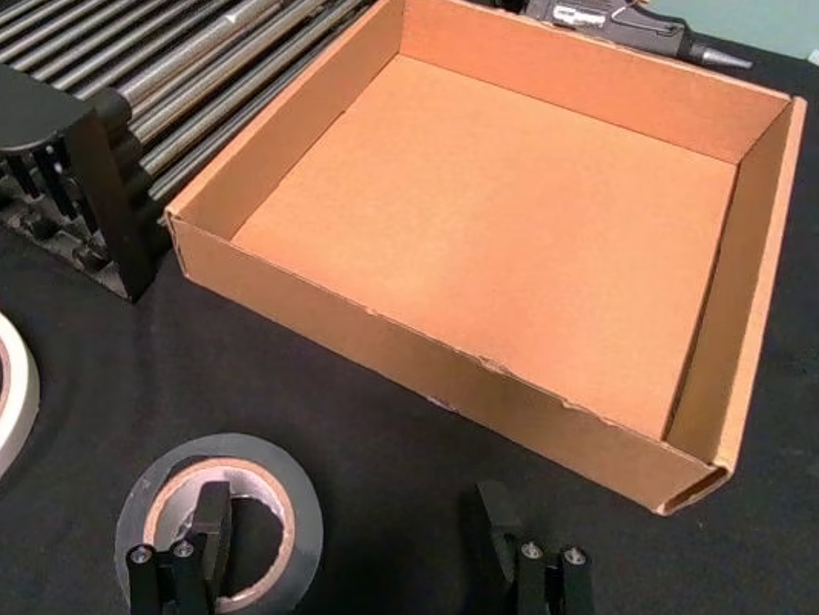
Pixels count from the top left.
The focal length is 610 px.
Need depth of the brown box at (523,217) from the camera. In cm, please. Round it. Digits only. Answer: 28
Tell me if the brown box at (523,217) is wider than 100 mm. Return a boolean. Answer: true
